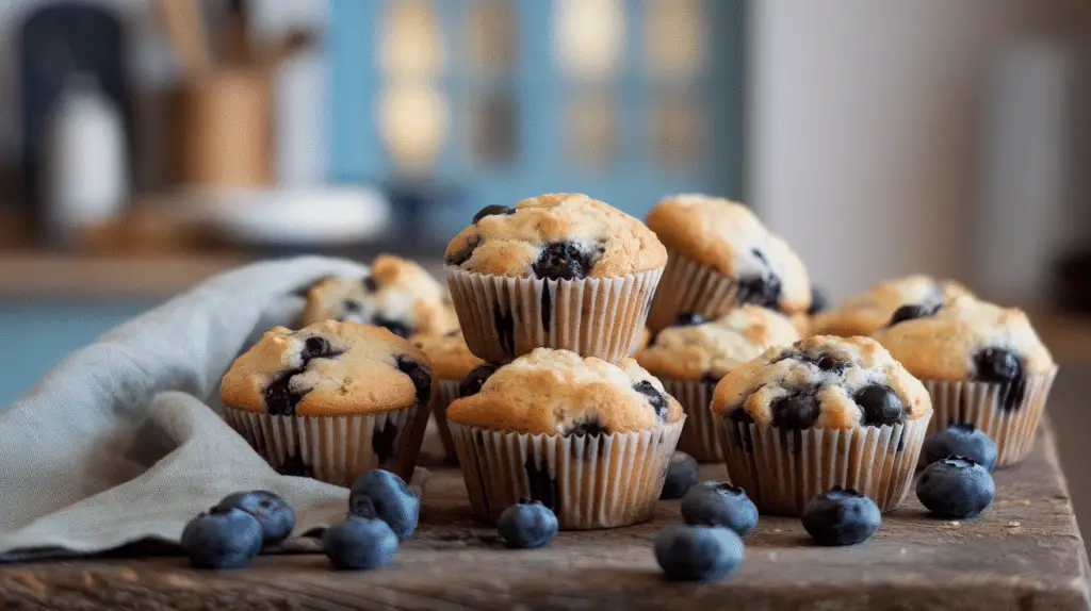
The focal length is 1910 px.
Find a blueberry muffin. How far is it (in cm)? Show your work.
Pixel: (565, 438)
Edges: (452, 427), (674, 447)
Size in the image = √((674 - 452)² + (447 - 427)²) = 223 px
Physical size ≈ 6.7 cm
Distance from the camera = focal length × physical size / size in the image = 1910 × 6.7 / 223 = 57.4 cm
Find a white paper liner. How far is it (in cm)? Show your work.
Pixel: (566, 473)
Edges: (461, 466), (665, 477)
Size in the image = √((665 - 461)² + (477 - 466)²) = 204 px
Physical size ≈ 6.1 cm
Distance from the camera = focal length × physical size / size in the image = 1910 × 6.1 / 204 = 57.1 cm
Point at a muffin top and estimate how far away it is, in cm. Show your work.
Pixel: (567, 397)
Edges: (448, 409), (672, 397)
Size in the image = √((672 - 448)² + (409 - 397)²) = 224 px
Physical size ≈ 6.8 cm
Distance from the camera = focal length × physical size / size in the image = 1910 × 6.8 / 224 = 58.0 cm
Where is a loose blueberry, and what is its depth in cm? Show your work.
Pixel: (698, 552)
Edges: (655, 551), (745, 552)
Size in the image = √((745 - 655)² + (552 - 551)²) = 90 px
Physical size ≈ 2.3 cm
Distance from the camera = focal length × physical size / size in the image = 1910 × 2.3 / 90 = 48.8 cm
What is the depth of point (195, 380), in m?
0.662
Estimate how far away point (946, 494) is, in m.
0.567
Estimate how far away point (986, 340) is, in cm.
65.0
